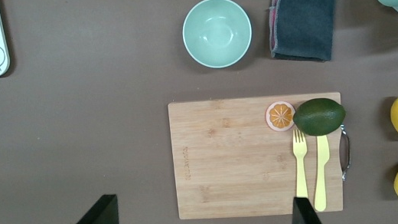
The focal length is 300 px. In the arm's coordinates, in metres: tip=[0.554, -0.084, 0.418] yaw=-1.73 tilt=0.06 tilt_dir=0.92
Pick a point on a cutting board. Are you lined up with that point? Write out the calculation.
Cutting board: at (256, 156)
Where the gripper would land: (230, 107)
Gap right in the picture ~ 0.050 m
Gap up in the picture ~ -0.095 m
Picture right, in the arm's axes = (cos(yaw), sin(yaw)) = (cos(-1.73), sin(-1.73)) = (-0.159, -0.987)
Picture up, in the arm's axes = (-sin(yaw), cos(yaw)) = (0.987, -0.159)
Move = gap right * picture right + gap up * picture up = 0.050 * (-0.159, -0.987) + (-0.095) * (0.987, -0.159) = (-0.102, -0.034) m
Target = tip + move = (0.554, -0.084) + (-0.102, -0.034) = (0.452, -0.118) m
Distance to move = sqrt((-0.102)**2 + (-0.034)**2) = 0.108 m
Lined up (within 0.02 m)? 0.108 >= 0.02, so no
